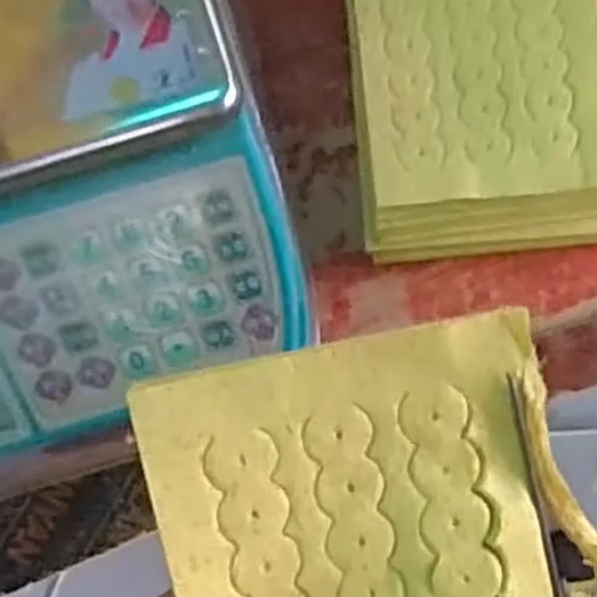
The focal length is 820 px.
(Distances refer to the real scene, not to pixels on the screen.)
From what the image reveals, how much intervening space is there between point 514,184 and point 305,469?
6.85 inches

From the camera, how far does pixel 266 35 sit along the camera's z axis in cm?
44.0

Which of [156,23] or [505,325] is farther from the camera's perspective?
[156,23]

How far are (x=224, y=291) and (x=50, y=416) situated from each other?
0.304 ft

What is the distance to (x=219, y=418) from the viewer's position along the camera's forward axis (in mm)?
260

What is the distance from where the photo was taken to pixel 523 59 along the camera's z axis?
1.247ft

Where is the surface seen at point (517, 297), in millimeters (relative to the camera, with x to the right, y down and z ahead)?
(107, -1, 389)

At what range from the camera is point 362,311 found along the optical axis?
0.40 m

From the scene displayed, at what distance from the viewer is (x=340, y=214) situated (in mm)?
415

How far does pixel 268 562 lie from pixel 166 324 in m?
0.13

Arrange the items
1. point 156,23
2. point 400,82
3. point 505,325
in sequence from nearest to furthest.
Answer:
point 505,325, point 156,23, point 400,82

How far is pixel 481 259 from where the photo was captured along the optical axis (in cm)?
39.9

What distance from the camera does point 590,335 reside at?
34.03 inches

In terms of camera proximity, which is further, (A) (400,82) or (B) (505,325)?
(A) (400,82)

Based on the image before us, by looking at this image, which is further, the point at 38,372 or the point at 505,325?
the point at 38,372

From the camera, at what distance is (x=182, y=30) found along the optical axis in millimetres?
333

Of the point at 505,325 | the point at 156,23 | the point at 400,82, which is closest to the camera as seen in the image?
the point at 505,325

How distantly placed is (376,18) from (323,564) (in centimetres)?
25.6

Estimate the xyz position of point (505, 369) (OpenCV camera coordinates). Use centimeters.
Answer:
(6.6, 2.3, 25.5)

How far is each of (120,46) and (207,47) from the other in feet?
0.11

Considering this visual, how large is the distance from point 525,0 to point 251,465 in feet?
0.86

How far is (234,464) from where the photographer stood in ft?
0.86

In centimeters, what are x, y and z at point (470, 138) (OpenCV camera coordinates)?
(8.0, -7.4, 37.6)
